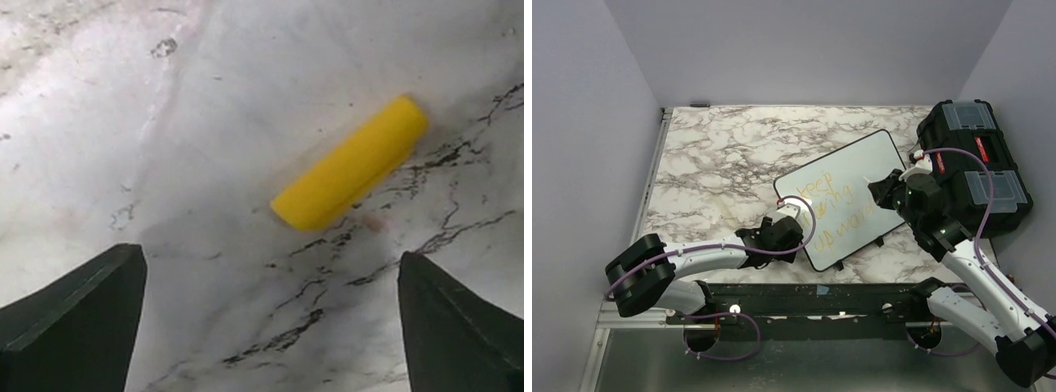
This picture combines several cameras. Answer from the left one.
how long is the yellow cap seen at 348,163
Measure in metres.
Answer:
0.044 metres
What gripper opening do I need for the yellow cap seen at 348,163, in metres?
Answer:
0.014 metres
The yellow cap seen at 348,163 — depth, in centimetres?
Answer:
15.1 centimetres
